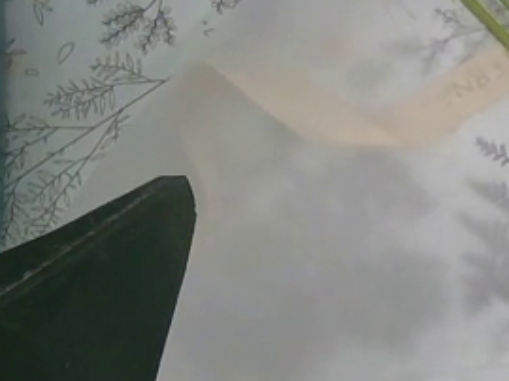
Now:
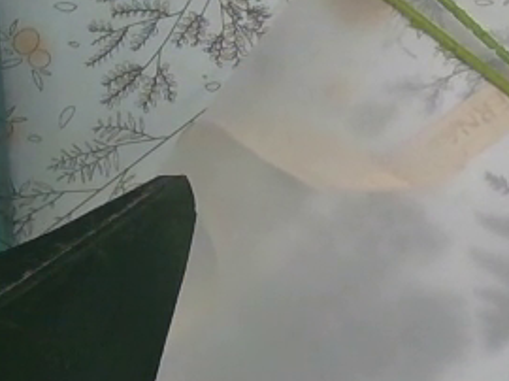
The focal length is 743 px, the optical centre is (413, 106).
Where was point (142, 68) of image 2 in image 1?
[143, 10]
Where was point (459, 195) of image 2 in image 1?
[449, 157]
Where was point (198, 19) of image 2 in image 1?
out of view
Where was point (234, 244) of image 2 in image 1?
[223, 190]
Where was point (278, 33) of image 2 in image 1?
out of view
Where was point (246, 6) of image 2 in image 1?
out of view
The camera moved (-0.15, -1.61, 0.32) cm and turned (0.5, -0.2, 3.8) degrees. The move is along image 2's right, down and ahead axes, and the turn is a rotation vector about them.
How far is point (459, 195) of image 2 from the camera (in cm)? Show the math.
Match in image 1: (449, 157)
Lens distortion: small
Corrected for the turn = (449, 157) rotated by (-0.5, 0.2, -3.8) degrees = (455, 161)
Shift in y = 161 − 195 = -34 px
Pixels from centre = 161 − 106 = 55 px
Depth = (focal length × move down − pixels from centre × move ahead) / shift = (743 × (-1.61) − 55 × 0.32) / (-34) = (-1196.23 − 17.6) / (-34) = -1213.83 / (-34) = 35.7 cm
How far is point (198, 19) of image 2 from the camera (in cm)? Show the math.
Match in image 1: out of view, so can't triangulate
Depth ≈ 34.7 cm
